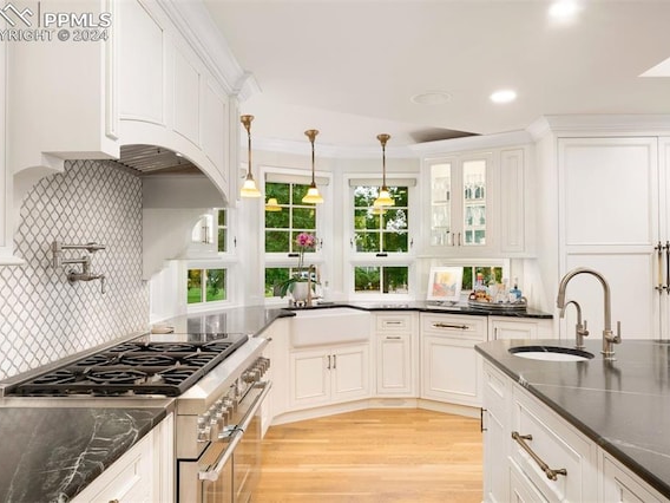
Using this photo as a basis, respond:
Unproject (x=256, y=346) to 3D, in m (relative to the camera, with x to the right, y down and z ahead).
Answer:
(-0.40, 0.49, 2.43)

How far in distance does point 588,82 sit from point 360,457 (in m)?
2.87

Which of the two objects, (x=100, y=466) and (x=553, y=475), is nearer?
(x=100, y=466)

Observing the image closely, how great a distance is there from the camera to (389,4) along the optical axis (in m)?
2.06

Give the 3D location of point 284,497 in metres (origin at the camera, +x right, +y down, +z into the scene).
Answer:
(-0.28, 1.39, 2.68)

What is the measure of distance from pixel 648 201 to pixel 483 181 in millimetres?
1305

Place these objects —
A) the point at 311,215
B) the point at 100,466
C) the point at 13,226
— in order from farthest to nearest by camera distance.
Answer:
1. the point at 311,215
2. the point at 13,226
3. the point at 100,466

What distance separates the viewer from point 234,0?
2.06 metres

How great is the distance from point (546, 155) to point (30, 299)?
3.68m

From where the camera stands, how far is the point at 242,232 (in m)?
4.42

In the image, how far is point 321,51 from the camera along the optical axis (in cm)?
253

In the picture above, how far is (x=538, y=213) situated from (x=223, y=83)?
2785 mm

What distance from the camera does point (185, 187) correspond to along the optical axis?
2710 millimetres

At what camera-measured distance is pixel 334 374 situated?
405cm

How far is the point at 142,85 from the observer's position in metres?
1.59

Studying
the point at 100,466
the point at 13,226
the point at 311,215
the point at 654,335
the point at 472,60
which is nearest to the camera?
the point at 100,466

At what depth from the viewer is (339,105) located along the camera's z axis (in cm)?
340

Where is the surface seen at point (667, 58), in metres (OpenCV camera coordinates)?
(1.85, -1.07, 2.60)

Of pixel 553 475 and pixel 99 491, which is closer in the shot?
pixel 99 491

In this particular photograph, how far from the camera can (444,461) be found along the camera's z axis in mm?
3143

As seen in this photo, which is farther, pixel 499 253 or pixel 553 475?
pixel 499 253

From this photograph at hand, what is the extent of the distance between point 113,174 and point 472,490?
2.62m

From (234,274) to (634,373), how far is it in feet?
11.0
